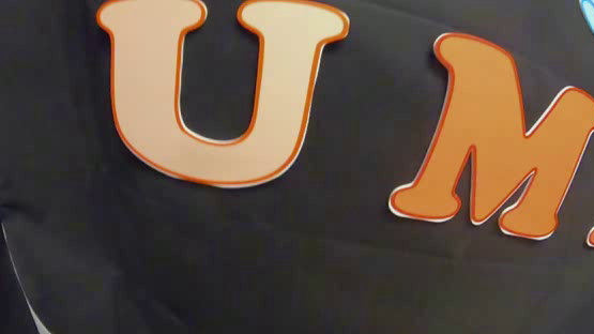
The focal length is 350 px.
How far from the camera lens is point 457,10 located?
38.2 cm

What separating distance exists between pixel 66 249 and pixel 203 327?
1.116 ft

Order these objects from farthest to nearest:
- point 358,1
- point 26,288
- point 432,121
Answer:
point 26,288
point 432,121
point 358,1

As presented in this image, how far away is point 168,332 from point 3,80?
67.2 centimetres

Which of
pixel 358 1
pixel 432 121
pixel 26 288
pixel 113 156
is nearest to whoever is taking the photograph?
pixel 358 1

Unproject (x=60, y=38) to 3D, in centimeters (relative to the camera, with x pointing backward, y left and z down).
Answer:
(-39.9, 33.9, -24.6)

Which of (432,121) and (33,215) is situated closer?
(432,121)

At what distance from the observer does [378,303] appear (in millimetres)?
563

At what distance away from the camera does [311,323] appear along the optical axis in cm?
58.7

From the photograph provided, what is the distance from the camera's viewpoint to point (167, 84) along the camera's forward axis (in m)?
0.426

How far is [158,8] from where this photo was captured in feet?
1.251

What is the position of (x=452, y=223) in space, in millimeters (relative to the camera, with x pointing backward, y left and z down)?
(-499, -250, 89)

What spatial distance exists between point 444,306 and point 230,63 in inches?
23.52

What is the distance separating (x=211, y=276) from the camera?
21.61 inches

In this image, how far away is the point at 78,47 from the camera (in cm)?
41.1

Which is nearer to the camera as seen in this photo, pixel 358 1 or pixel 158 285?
pixel 358 1

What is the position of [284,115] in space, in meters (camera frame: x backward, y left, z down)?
(-0.440, 0.015, -0.076)

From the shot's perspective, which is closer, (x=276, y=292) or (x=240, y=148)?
(x=240, y=148)

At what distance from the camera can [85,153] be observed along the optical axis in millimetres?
483

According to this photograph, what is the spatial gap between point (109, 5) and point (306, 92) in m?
0.303

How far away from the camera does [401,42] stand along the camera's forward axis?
0.401 m

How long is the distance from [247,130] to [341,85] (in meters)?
0.141
